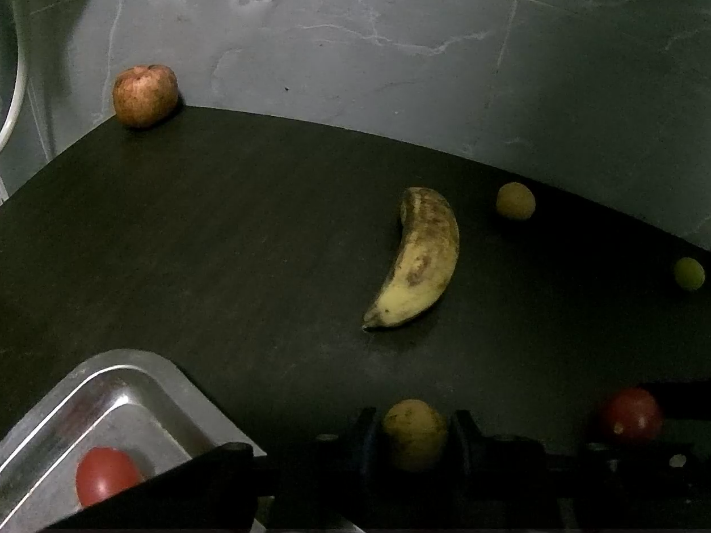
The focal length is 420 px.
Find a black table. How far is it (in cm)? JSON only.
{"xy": [212, 244], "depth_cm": 22.3}
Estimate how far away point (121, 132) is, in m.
0.291
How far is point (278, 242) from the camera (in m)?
0.231
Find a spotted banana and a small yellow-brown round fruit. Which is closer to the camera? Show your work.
Spotted banana: pixel (419, 261), depth: about 19.7 cm
Small yellow-brown round fruit: pixel (414, 424), depth: about 14.5 cm
Compare the depths: 14.5 < 19.7
Closer to the camera: small yellow-brown round fruit
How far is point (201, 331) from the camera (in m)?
0.186
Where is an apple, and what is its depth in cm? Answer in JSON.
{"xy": [144, 94], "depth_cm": 26.6}
